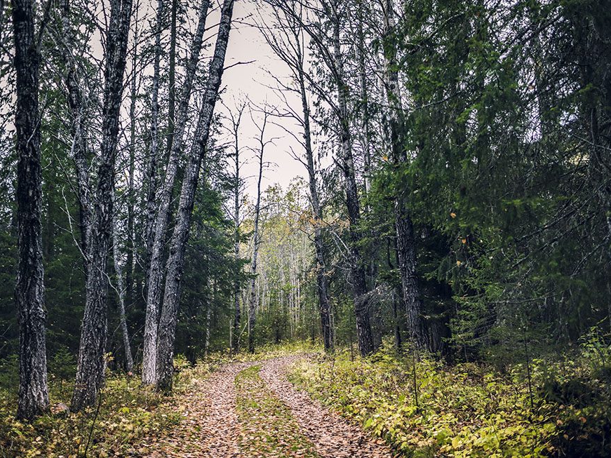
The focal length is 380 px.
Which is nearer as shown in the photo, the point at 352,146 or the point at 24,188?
the point at 24,188

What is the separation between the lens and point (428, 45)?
18.7 feet

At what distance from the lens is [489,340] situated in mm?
8842

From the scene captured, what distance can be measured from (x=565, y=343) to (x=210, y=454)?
17.3ft

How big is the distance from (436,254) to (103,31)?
33.6ft

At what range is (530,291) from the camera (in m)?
4.94

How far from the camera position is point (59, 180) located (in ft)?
41.8

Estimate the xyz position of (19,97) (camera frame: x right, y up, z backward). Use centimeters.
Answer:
(-447, 207, -605)

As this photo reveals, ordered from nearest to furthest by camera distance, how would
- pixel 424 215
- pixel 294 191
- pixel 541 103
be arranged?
pixel 541 103
pixel 424 215
pixel 294 191

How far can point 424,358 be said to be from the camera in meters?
9.18

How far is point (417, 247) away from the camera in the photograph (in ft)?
39.1

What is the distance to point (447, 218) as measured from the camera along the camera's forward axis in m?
5.91

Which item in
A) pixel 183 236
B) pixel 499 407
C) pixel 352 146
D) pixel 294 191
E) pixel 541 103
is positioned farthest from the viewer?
pixel 294 191

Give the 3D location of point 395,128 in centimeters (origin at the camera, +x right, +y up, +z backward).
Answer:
(151, 170, -627)

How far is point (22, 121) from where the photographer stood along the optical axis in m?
6.00

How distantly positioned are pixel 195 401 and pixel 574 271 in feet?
29.0

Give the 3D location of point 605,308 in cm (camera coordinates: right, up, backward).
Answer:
(444, -118, -540)

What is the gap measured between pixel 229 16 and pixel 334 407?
10246 millimetres

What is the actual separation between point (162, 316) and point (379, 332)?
13020 millimetres

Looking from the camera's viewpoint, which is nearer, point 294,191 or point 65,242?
point 65,242

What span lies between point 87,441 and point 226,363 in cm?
1558

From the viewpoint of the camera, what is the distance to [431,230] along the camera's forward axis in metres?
11.9

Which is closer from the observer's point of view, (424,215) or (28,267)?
(28,267)
